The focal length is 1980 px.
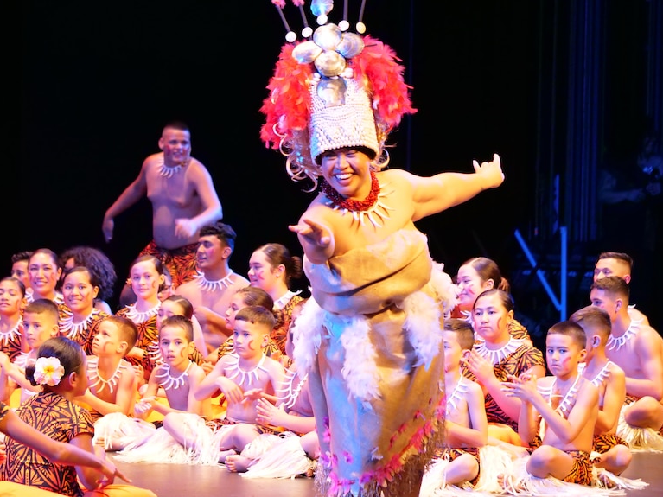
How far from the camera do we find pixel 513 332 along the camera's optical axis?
28.7 ft

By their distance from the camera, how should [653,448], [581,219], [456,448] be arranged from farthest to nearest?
[581,219], [653,448], [456,448]

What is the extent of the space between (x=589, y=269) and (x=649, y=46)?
1532 mm

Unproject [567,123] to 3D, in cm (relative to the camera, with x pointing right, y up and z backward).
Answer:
(154, 82, -1287)

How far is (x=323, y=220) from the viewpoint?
516 cm

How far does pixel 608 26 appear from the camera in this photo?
40.8 feet

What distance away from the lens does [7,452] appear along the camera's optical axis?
5.88 meters

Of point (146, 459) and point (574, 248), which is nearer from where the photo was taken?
point (146, 459)

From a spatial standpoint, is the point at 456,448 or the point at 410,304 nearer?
the point at 410,304

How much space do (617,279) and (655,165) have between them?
2808mm

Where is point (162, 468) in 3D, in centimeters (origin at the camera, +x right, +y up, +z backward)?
(-70, -91, -815)

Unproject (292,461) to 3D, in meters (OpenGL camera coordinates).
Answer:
(-0.16, -0.85, -7.90)

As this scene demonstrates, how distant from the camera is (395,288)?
516cm

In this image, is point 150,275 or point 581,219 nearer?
point 150,275

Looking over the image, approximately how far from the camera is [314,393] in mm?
5435

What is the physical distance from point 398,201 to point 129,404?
4167mm

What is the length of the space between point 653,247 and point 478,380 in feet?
14.6

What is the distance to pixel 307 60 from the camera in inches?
211

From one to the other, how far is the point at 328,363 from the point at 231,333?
18.1 feet

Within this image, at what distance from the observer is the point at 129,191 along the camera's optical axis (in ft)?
43.8

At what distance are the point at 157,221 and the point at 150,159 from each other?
54 centimetres

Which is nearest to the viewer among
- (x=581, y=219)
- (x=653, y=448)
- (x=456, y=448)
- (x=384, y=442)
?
(x=384, y=442)

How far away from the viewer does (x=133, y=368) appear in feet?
30.8
